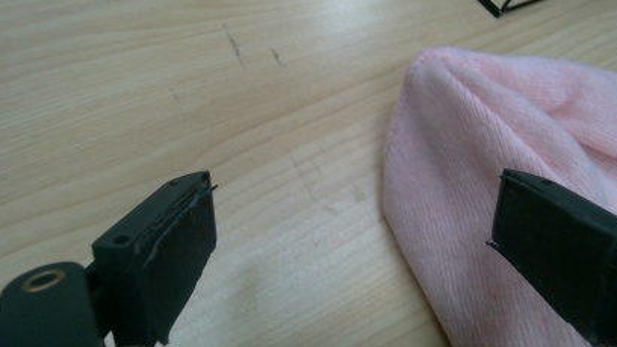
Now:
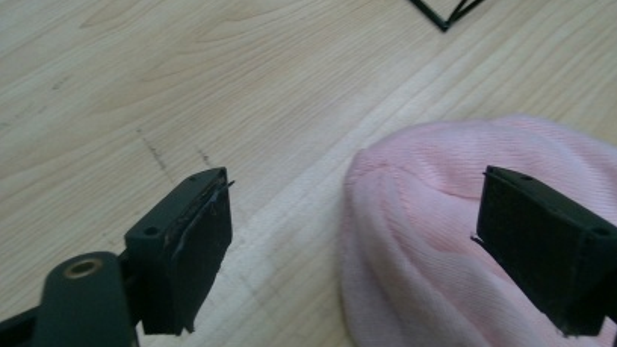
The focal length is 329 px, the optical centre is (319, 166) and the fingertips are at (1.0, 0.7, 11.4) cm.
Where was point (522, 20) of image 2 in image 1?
[567, 23]
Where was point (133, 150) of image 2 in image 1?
[216, 38]
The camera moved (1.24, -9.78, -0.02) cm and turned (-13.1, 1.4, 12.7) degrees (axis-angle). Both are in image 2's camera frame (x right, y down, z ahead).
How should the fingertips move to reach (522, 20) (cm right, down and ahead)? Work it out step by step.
In image 1: (567, 23)
Lens distortion: small
Without the rotation = (567, 23) rotated by (13.1, -1.4, -12.7) degrees = (542, -136)
Parallax in y = -136 − 20 = -156 px
Pixels from centre = -136 − 166 = -302 px
Depth = (focal length × move down − pixels from centre × move ahead) / parallax = (329 × (-9.78) − (-302) × (-0.02)) / (-156) = (-3217.62 − 6.04) / (-156) = -3223.66 / (-156) = 20.7 cm
Right of the camera ≈ 12.9 cm
Down from the camera ≈ -9.3 cm
Offset = (right, down, depth) − fingertips = (12.9, -9.3, 20.7) − (1.0, 0.7, 11.4) = (11.9, -10.0, 9.3) cm
Would closing now pinch that exact spot? no
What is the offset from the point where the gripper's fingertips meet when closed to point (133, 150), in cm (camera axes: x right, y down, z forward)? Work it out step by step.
In image 1: (216, 38)
Lens distortion: small
Without the rotation = (216, 38) rotated by (13.1, -1.4, -12.7) degrees = (156, -28)
Parallax in y = -28 − 150 = -178 px
Pixels from centre = -28 − 166 = -194 px
Depth = (focal length × move down − pixels from centre × move ahead) / parallax = (329 × (-9.78) − (-194) × (-0.02)) / (-178) = (-3217.62 − 3.88) / (-178) = -3221.5 / (-178) = 18.1 cm
Right of the camera = (x − centre x) × depth / focal length = (133 − 319) × 18.1 / 329 = -10.2 cm
Down from the camera = (y − centre y) × depth / focal length = (150 − 166) × 18.1 / 329 = -0.9 cm
Offset = (right, down, depth) − fingertips = (-10.2, -0.9, 18.1) − (1.0, 0.7, 11.4) = (-11.2, -1.6, 6.7) cm
Would closing now pinch that exact spot? no
